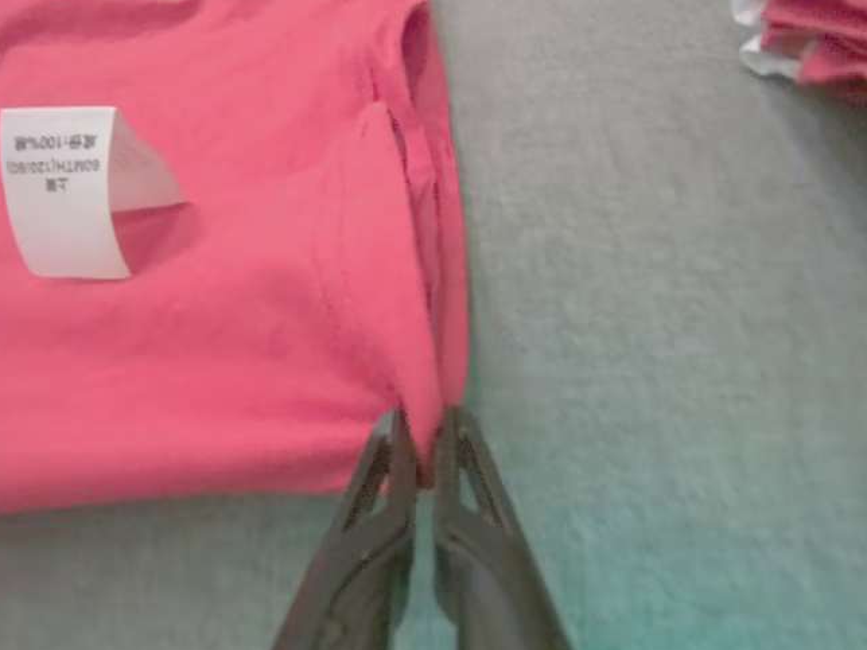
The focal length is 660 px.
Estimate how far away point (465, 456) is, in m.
0.094
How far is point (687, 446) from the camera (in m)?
0.125
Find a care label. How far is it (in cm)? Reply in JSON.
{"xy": [73, 191], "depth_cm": 13.0}
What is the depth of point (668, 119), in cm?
17.8
